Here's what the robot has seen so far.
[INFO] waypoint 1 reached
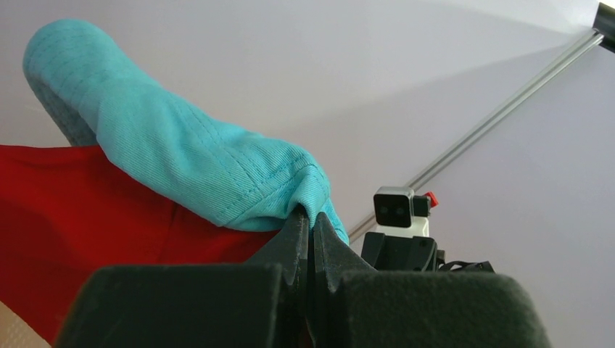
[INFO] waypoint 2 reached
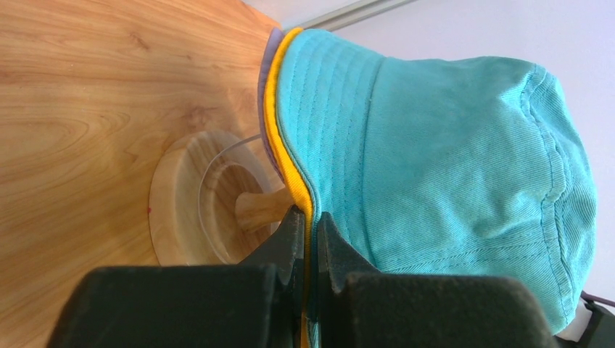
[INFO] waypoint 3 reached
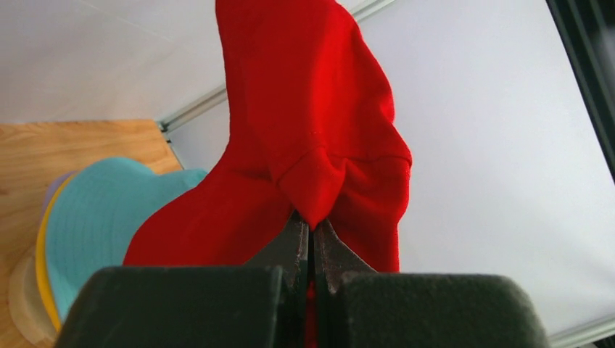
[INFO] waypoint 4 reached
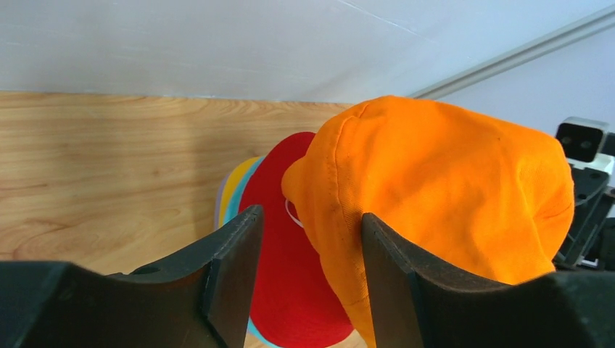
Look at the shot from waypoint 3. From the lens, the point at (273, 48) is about 5.4 inches away.
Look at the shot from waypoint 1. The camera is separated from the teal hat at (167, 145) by 5.6 inches.
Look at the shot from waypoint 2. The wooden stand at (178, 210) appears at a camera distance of 8.2 inches.
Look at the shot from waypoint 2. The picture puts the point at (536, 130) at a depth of 6.5 inches.
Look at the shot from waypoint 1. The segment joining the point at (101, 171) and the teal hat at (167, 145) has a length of 1.7 inches.
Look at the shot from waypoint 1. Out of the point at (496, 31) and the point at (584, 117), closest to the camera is the point at (496, 31).
